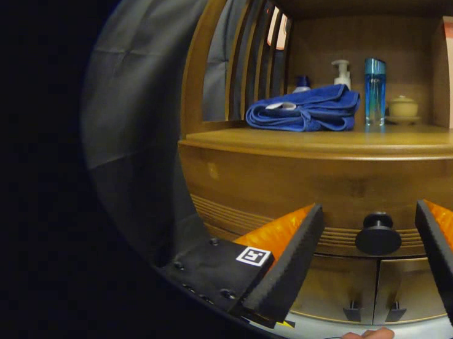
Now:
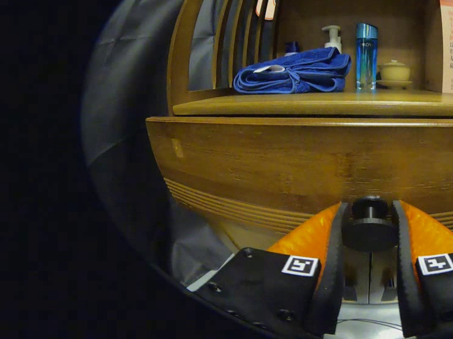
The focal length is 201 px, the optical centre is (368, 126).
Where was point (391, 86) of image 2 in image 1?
[400, 122]
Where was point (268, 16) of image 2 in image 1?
[279, 46]
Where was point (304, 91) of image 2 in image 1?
[315, 129]
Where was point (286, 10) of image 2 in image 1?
[296, 41]
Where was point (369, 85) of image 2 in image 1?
[378, 122]
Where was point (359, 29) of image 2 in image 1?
[367, 64]
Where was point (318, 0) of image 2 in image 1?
[327, 32]
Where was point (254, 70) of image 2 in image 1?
[267, 106]
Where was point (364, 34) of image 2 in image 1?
[372, 69]
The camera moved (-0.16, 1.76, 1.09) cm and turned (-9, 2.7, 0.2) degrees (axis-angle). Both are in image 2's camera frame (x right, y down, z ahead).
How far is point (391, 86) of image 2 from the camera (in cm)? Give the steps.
Same point in image 1: (400, 122)
Lens distortion: too large to triangulate
Depth by eye ≈ 45.5 cm
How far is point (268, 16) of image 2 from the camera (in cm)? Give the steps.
Same point in image 1: (279, 46)
Lens distortion: too large to triangulate
Depth by eye ≈ 41.3 cm
